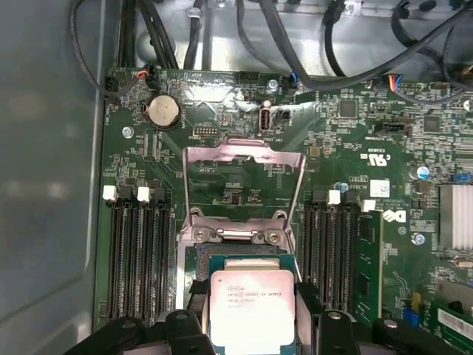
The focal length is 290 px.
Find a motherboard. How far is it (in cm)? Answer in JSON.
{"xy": [358, 203], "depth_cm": 19.1}
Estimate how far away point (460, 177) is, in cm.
19.1
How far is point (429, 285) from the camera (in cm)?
19.3
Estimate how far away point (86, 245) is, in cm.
18.1
